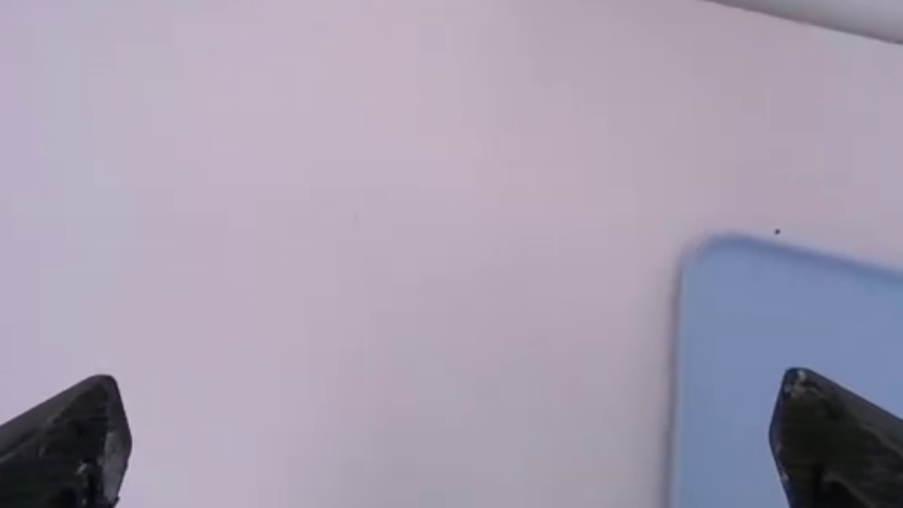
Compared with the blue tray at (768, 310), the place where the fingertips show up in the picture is lower.
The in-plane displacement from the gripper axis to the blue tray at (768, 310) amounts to 7.0 inches right and 6.3 inches down.
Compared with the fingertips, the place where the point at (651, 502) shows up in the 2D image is lower.
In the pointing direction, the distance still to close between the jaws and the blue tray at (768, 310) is 9.0 inches.
